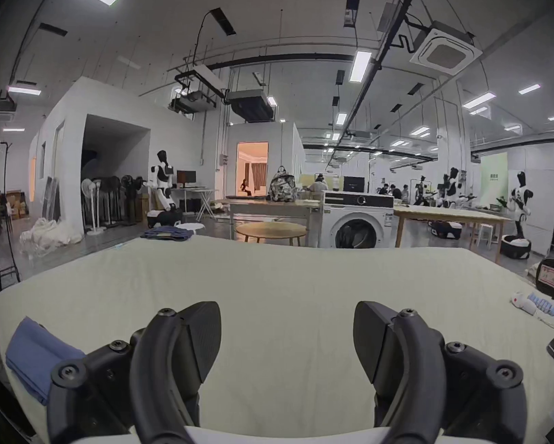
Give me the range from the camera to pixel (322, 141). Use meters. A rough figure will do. about 8.08 meters
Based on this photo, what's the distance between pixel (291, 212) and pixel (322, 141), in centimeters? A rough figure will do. about 756 centimeters
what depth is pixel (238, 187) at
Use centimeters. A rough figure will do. about 706 centimeters
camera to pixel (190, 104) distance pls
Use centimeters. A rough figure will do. about 484 centimeters
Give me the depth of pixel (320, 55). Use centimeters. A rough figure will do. about 299 centimeters
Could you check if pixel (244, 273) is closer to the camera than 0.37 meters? nope
